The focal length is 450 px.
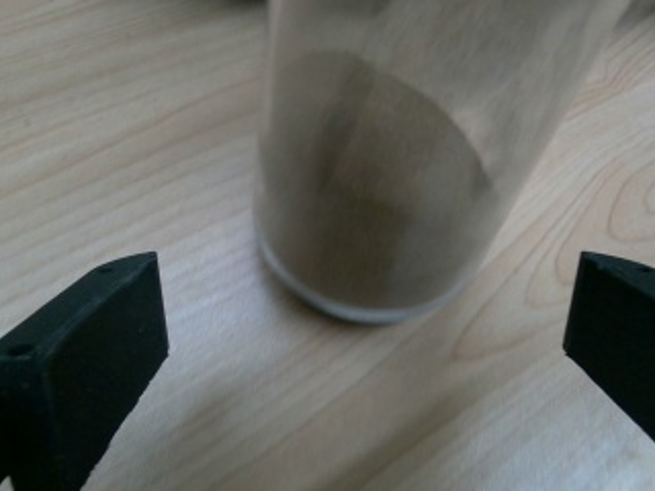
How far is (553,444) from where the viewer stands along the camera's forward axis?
0.447ft

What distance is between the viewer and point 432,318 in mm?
154

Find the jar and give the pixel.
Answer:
(379, 174)

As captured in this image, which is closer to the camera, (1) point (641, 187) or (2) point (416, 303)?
(2) point (416, 303)

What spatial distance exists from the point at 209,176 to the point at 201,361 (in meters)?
0.074

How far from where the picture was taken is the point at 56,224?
157 mm

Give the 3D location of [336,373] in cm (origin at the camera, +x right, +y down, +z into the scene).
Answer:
(0.3, 4.1, 14.1)

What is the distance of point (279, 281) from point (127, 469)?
0.234 ft

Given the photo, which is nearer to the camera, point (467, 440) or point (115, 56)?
point (467, 440)

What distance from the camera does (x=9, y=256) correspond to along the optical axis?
5.86 inches

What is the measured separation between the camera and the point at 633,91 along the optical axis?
0.229m

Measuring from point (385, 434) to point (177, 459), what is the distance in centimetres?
6.1

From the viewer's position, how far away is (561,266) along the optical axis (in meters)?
0.170

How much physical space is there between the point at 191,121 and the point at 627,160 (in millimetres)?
196

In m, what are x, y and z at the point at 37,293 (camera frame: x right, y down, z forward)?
(-0.095, 0.016, 0.144)

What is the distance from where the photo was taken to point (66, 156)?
0.173m

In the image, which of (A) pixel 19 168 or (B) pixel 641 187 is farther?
(B) pixel 641 187

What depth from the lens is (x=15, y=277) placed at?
0.145m
